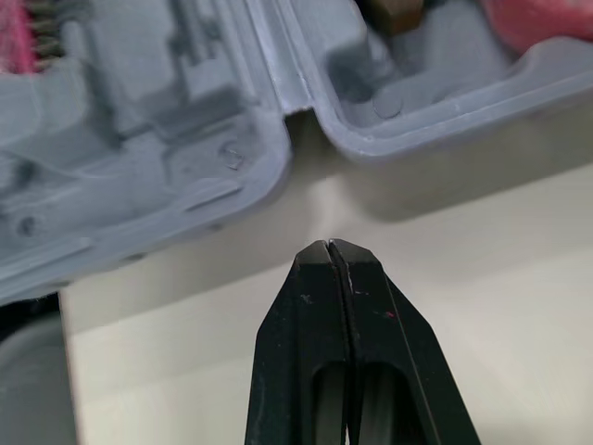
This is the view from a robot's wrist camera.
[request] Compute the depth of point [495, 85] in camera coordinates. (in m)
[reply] 0.084
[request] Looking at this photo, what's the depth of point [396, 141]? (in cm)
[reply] 8.6
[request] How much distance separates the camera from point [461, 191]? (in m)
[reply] 0.095
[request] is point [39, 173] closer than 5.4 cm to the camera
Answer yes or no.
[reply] No.
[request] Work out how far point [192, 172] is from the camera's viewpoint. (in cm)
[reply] 10.2
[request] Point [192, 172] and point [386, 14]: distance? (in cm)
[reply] 6.9
